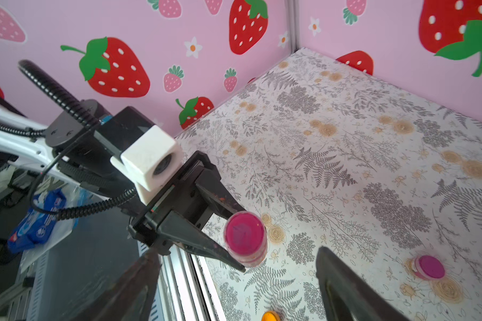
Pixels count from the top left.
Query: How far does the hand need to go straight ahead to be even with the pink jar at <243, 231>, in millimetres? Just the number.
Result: 36
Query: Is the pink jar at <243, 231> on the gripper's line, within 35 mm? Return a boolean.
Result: True
